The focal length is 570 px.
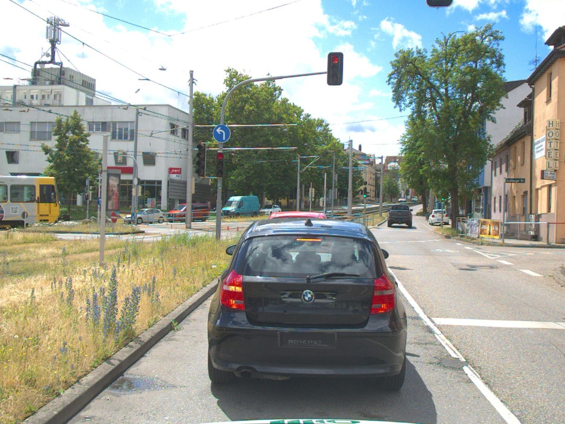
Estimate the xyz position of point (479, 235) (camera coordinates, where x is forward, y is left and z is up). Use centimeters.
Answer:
(2918, -1007, -114)

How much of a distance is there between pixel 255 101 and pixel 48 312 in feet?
224

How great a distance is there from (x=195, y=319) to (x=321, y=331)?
13.1 ft

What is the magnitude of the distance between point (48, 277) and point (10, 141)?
7044 centimetres

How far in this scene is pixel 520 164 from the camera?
114ft

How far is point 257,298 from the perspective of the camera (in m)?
4.42

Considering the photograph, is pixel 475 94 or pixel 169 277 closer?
pixel 169 277

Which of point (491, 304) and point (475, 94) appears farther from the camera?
point (475, 94)

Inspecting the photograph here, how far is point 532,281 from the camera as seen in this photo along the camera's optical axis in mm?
12814

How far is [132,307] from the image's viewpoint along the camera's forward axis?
666 centimetres

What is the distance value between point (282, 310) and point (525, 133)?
31.5 meters

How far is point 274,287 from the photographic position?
4329mm

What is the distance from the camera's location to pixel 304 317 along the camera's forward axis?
4.33 m

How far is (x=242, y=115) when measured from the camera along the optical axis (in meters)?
79.1

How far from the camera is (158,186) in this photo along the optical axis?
227 ft

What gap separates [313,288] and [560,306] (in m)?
6.88

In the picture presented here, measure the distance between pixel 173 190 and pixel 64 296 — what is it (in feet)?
207

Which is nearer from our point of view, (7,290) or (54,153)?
(7,290)

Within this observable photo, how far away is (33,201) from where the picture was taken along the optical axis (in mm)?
38276

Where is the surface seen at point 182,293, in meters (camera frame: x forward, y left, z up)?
(9.26, 1.62, -1.25)

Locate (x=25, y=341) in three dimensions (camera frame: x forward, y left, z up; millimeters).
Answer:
(5480, 2463, -1178)

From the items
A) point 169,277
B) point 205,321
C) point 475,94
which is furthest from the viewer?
point 475,94

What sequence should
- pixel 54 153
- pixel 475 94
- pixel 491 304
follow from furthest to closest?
pixel 54 153 > pixel 475 94 > pixel 491 304
